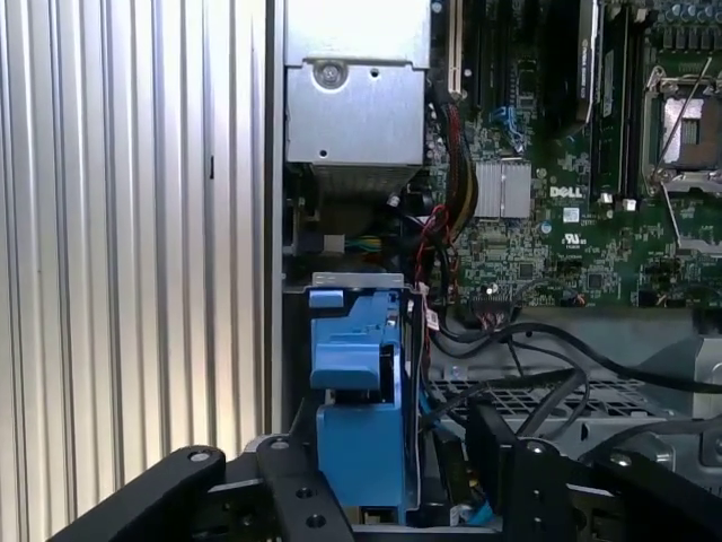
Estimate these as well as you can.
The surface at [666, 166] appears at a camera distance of 14.1 inches.
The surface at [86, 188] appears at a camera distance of 14.1 inches.
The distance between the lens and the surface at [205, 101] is 14.3 inches.
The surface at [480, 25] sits 13.5 inches from the camera.
